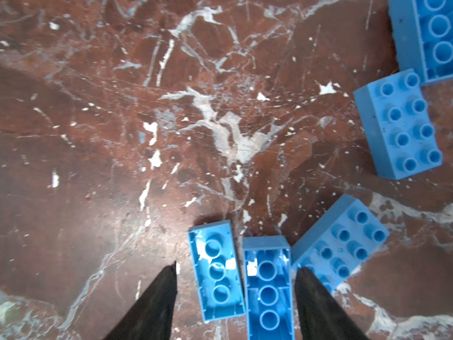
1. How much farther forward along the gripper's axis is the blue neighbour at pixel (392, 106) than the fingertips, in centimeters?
About 7.5 centimeters.
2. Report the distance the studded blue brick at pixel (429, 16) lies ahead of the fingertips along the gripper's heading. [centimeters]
About 9.7 centimeters.
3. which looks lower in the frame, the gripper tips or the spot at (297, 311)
The spot at (297, 311).
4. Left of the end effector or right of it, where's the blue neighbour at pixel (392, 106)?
Right.
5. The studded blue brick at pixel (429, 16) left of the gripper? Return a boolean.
False
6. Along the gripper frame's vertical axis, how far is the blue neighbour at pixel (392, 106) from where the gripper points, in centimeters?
Up 5.4 centimeters.
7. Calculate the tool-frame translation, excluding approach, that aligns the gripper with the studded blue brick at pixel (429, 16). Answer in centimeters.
Right 13.0 centimeters, up 10.4 centimeters.
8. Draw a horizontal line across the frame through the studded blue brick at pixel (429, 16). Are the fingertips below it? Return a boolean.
True.
